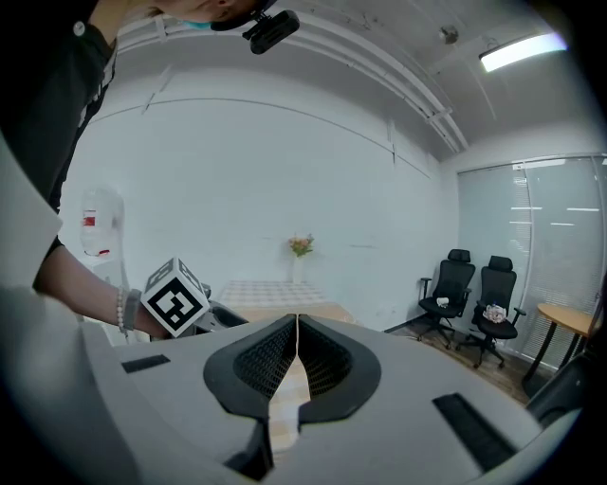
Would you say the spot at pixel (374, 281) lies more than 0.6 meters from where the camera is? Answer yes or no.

yes

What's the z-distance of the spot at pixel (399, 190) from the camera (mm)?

1277 millimeters

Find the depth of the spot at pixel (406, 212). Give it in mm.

1323 millimeters

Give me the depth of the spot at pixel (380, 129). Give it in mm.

1177 millimeters

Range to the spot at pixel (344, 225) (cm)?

111.1 centimeters

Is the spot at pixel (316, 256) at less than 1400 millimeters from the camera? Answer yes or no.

yes

